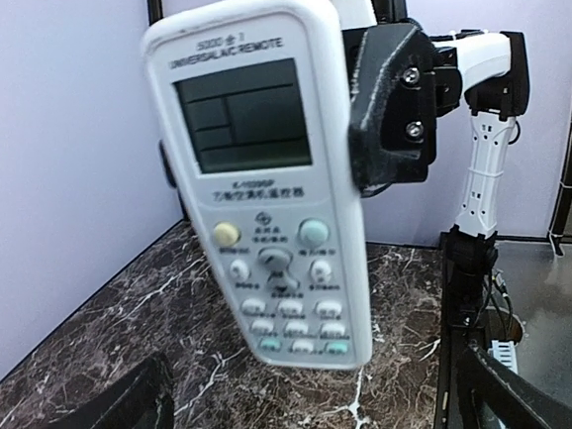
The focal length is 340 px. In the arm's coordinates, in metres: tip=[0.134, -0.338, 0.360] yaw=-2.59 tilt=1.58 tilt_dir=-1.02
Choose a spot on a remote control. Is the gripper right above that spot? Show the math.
Remote control: pixel (247, 71)
Where the gripper would land: (316, 372)
Error right in the image ≈ -0.010 m
Error up in the image ≈ 0.009 m
Image right, in the arm's axes = (cos(yaw), sin(yaw)) = (cos(-2.59), sin(-2.59)) = (-0.852, -0.524)
Image up, in the arm's axes = (-sin(yaw), cos(yaw)) = (0.524, -0.852)
Move = error right * image right + error up * image up = -0.010 * (-0.852, -0.524) + 0.009 * (0.524, -0.852) = (0.013, -0.002) m
New position = tip + move = (0.134, -0.338) + (0.013, -0.002) = (0.147, -0.340) m
Distance to move = sqrt(0.013^2 + (-0.002)^2) = 0.013 m
Lined up (within 0.02 m)? 0.013 < 0.02, so yes
